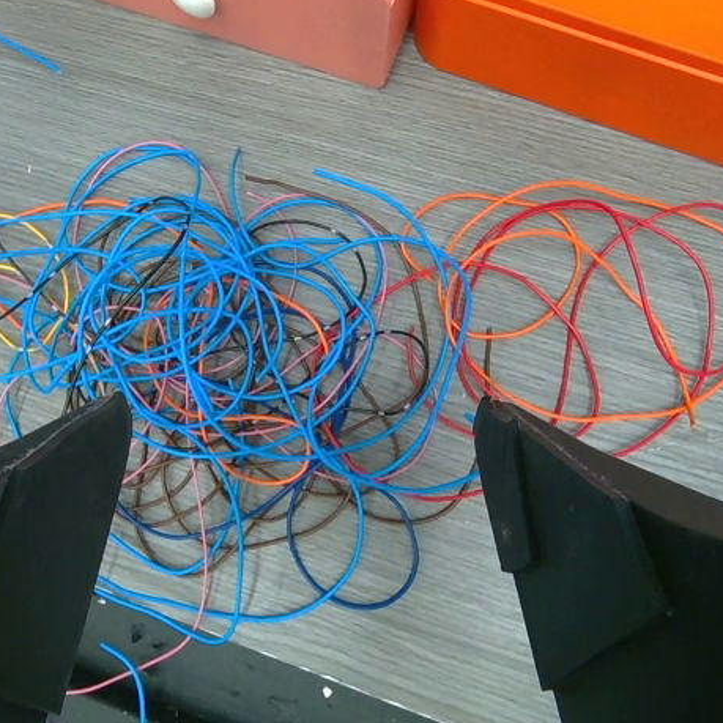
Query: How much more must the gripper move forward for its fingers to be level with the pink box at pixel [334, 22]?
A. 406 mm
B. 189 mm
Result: B
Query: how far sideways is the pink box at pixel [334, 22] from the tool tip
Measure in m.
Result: Right by 0.010 m.
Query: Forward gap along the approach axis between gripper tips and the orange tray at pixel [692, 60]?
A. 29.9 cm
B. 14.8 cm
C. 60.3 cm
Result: B
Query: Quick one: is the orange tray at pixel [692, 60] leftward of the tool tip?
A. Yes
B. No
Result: B
